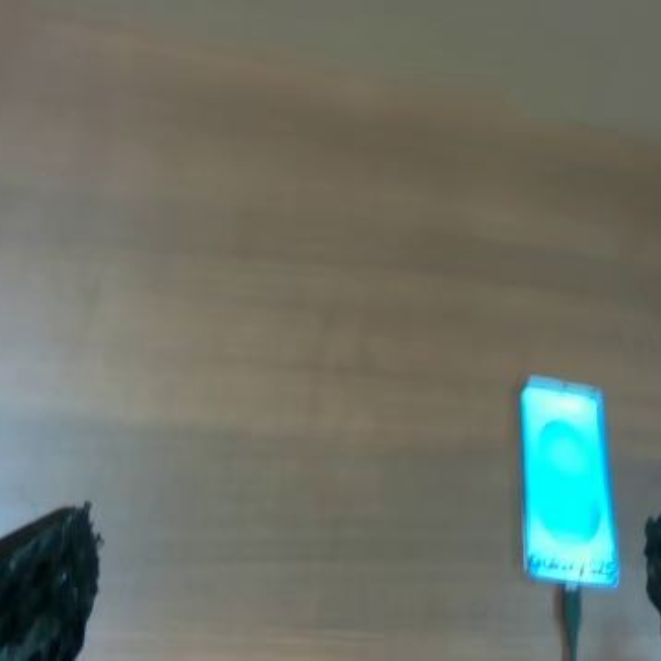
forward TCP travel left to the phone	25 cm.
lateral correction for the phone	Right.
